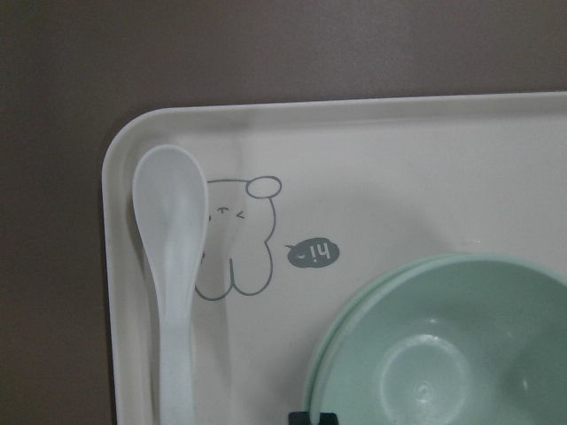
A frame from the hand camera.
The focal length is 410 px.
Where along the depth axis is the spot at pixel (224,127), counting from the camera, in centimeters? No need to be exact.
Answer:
Maybe 22 cm.
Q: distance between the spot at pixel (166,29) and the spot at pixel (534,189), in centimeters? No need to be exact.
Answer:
Straight line: 23 cm.
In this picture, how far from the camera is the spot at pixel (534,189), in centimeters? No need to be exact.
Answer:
24 cm or so.
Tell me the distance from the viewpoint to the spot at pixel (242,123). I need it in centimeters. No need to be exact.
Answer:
It's 22 cm away.
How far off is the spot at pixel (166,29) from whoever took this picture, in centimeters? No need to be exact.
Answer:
22 cm or so.
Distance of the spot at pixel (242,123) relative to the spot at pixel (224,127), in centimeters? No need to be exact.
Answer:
Estimated: 1 cm.
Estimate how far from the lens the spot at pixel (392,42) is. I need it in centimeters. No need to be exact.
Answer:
I'd estimate 24 cm.
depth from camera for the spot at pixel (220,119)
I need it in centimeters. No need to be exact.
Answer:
22 cm.
